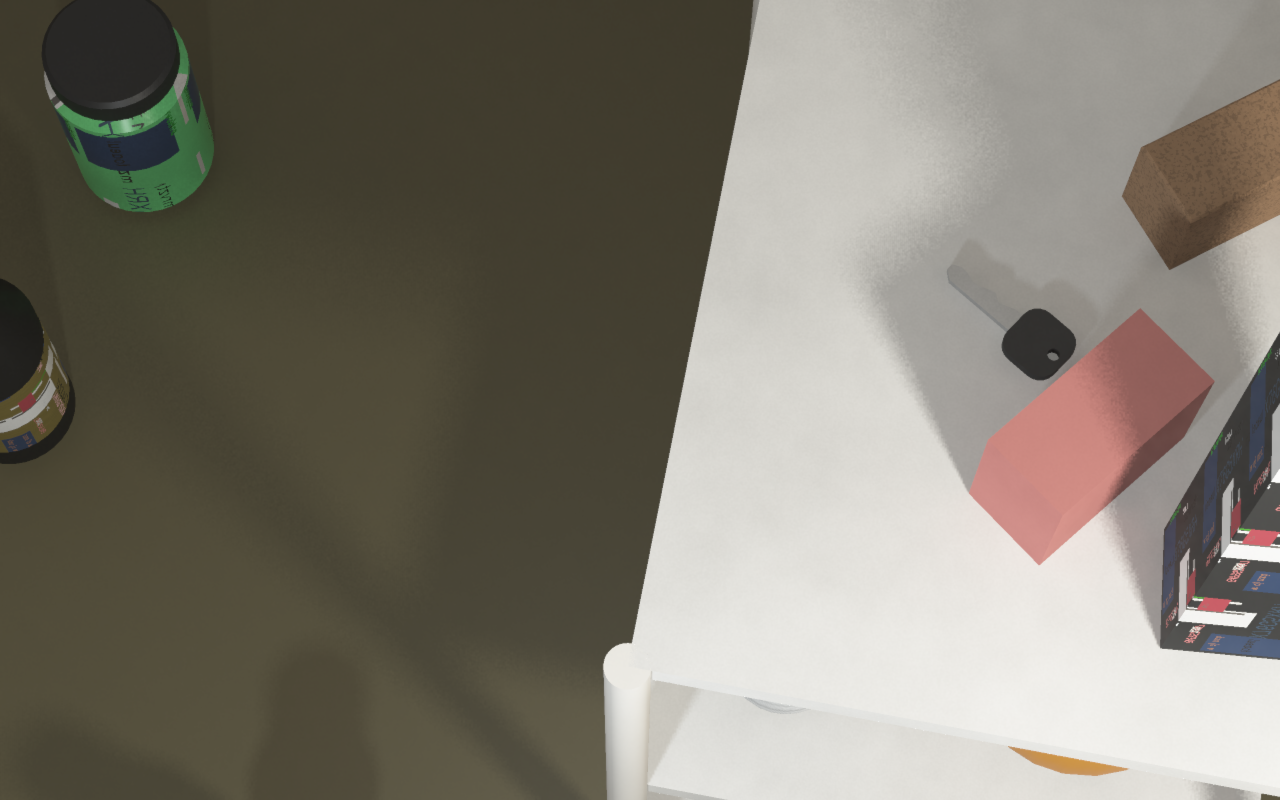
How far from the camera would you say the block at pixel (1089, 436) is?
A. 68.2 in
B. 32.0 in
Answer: B. 32.0 in
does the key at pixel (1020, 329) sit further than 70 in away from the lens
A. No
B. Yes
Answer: A. No
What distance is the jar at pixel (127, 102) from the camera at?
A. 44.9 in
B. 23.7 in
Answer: A. 44.9 in
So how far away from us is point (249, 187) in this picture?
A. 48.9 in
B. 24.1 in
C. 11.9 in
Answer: A. 48.9 in
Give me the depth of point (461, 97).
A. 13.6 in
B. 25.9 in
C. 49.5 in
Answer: C. 49.5 in
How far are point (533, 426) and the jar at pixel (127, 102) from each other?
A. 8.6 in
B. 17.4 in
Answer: A. 8.6 in
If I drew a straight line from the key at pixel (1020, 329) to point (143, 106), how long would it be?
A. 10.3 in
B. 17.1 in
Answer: B. 17.1 in
